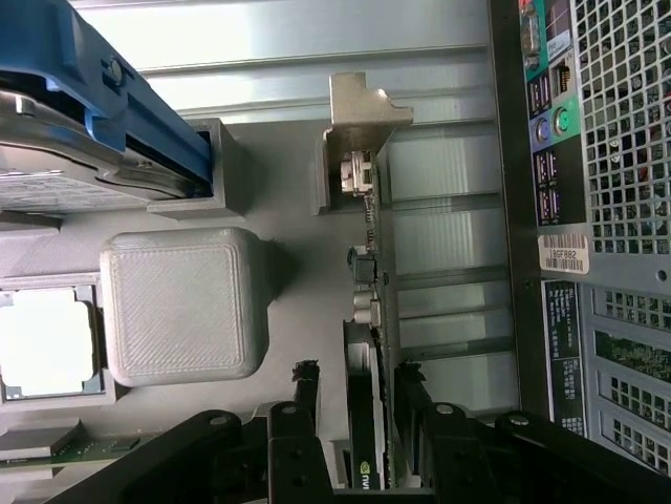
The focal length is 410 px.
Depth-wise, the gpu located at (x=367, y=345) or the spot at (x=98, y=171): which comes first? The spot at (x=98, y=171)
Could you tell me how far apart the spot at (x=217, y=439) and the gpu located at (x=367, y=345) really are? 6.4 cm
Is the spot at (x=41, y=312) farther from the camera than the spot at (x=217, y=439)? Yep
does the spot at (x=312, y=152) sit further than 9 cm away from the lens Yep
